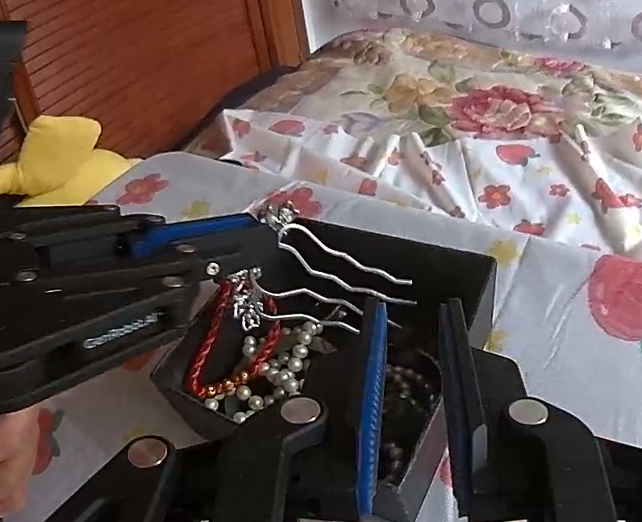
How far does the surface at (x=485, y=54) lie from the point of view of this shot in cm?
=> 119.0 cm
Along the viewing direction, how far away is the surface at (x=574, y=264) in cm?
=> 28.9 cm
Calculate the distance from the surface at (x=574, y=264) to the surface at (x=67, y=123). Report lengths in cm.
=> 67.4 cm
